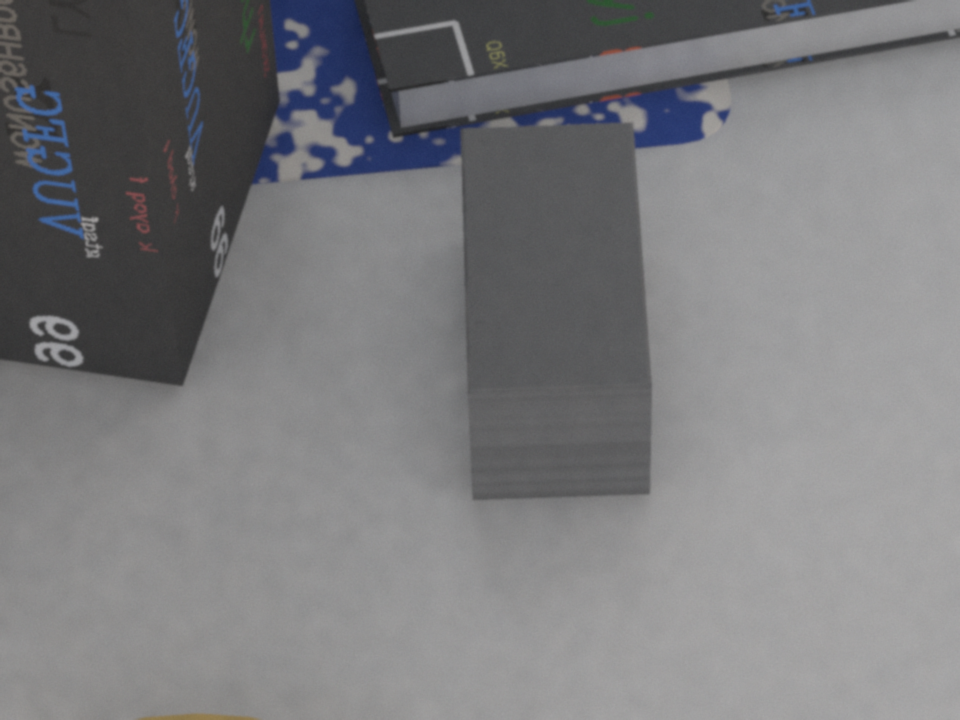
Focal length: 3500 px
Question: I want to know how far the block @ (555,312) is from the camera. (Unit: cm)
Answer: approximately 62.0 centimetres

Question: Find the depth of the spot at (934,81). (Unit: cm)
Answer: approximately 69.8 centimetres

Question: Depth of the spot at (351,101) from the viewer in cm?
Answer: approximately 69.7 centimetres

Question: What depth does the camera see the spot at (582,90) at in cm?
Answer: approximately 69.4 centimetres

